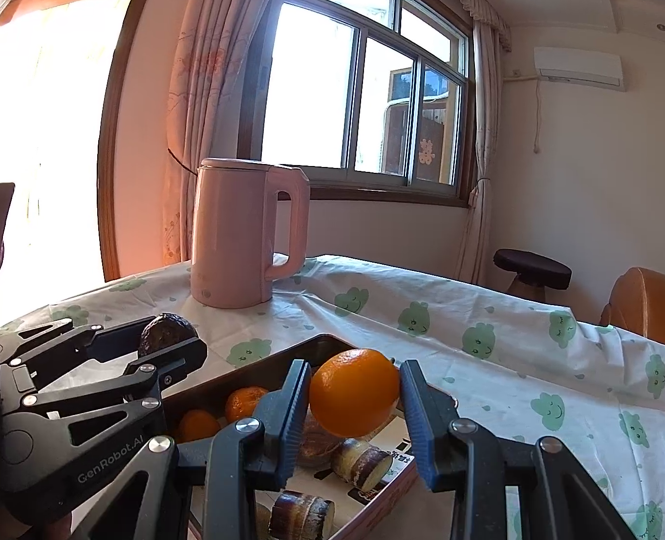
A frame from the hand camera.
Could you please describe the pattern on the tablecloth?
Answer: The white tablecloth is printed with green, smiling cartoon shapes and small scattered marks.
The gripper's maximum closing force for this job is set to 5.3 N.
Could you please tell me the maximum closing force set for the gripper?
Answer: The maximum closing force is set to 5.3 N.
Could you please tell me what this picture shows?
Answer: A black robotic gripper holds an orange fruit above a tray of items on a covered table, with a pink kettle, a window and a stool beyond.
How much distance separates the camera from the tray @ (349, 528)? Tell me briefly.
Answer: Close to 4.1 inches.
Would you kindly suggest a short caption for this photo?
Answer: Robot gripper holding an orange fruit
